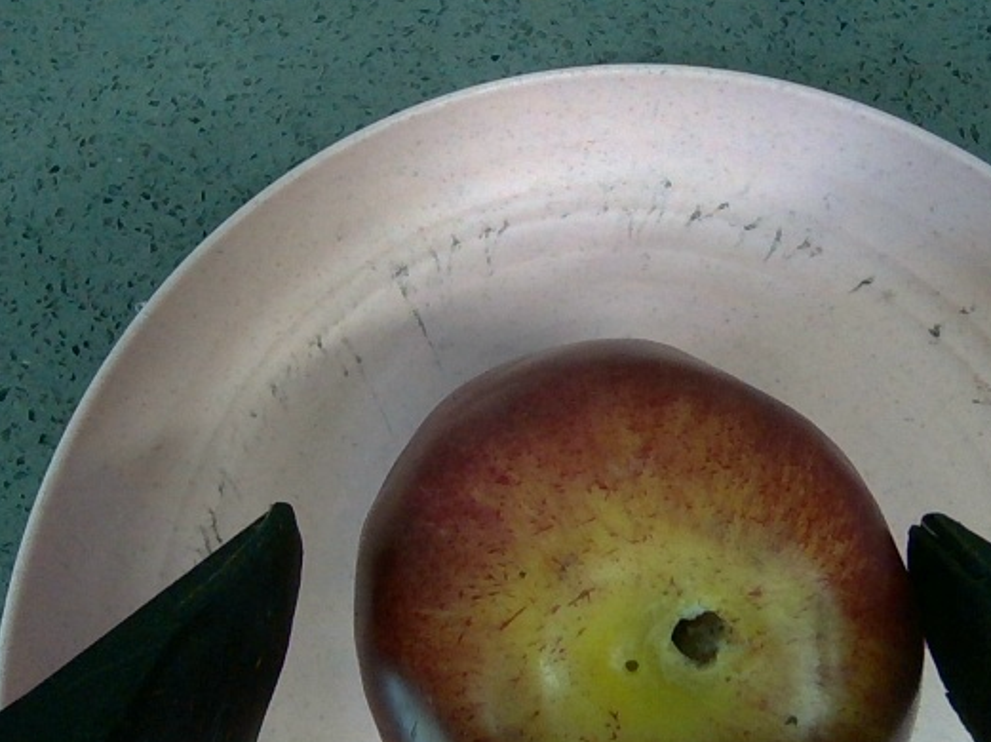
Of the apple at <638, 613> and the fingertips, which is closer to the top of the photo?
the fingertips
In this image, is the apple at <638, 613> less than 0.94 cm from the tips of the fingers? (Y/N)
N
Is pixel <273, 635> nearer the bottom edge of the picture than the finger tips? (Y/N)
Y
